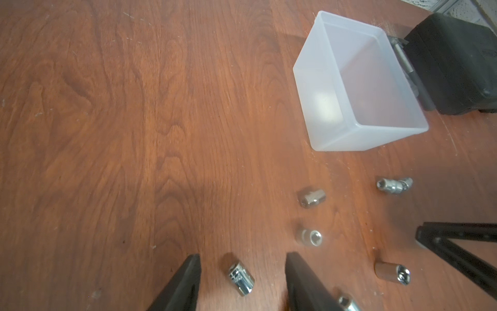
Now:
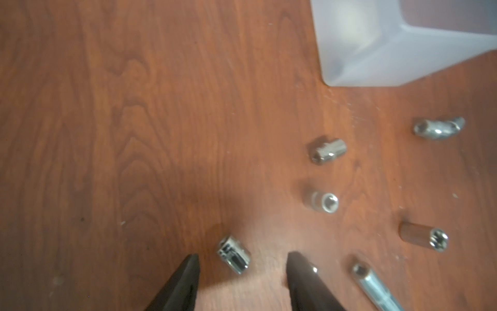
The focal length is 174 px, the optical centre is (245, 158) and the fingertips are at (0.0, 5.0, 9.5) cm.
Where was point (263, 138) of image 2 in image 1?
[264, 185]
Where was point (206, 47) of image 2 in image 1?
[226, 119]
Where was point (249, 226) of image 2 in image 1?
[253, 257]
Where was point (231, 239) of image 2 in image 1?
[240, 265]
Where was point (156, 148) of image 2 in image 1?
[186, 189]
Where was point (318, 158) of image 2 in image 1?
[305, 203]
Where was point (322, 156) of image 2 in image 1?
[309, 201]
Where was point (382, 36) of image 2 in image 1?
[345, 127]
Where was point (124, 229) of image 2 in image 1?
[154, 252]
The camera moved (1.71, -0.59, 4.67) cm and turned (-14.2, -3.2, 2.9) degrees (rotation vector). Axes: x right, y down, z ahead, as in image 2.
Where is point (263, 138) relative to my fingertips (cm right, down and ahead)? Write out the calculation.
Same point in image 1: (264, 185)
Lens distortion: small
Corrected for the turn = (264, 185) rotated by (14.2, 3.2, -2.9) degrees = (274, 140)
Parallax in x = 274 - 263 = 11 px
Pixels from centre = 274 - 245 = 29 px
Depth = (focal length * move right - pixels from centre * move ahead) / parallax = (174 * 1.71 - 29 * 4.67) / 11 = (297.54 - 135.43) / 11 = 162.11 / 11 = 14.7 cm
Right of the camera = (x - centre x) * depth / focal length = (263 - 245) * 14.7 / 174 = 1.5 cm
Down from the camera = (y - centre y) * depth / focal length = (138 - 158) * 14.7 / 174 = -1.7 cm
From the fingertips = (right, down, depth) - fingertips = (1.5, -1.7, 14.7) - (0.0, 5.0, 9.5) = (1.5, -6.7, 5.2) cm
Would the fingertips close on that exact spot? no
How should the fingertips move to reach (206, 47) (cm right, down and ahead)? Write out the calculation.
Same point in image 1: (226, 119)
Lens distortion: small
Corrected for the turn = (226, 119) rotated by (14.2, 3.2, -2.9) degrees = (231, 71)
Parallax in x = 231 - 206 = 25 px
Pixels from centre = 231 - 245 = -14 px
Depth = (focal length * move right - pixels from centre * move ahead) / parallax = (174 * 1.71 - (-14) * 4.67) / 25 = (297.54 - (-65.38)) / 25 = 362.92 / 25 = 14.5 cm
Right of the camera ≈ -3.2 cm
Down from the camera ≈ -8.7 cm
From the fingertips = (right, down, depth) - fingertips = (-3.2, -8.7, 14.5) - (0.0, 5.0, 9.5) = (-3.2, -13.7, 5.0) cm
Would the fingertips close on that exact spot? no
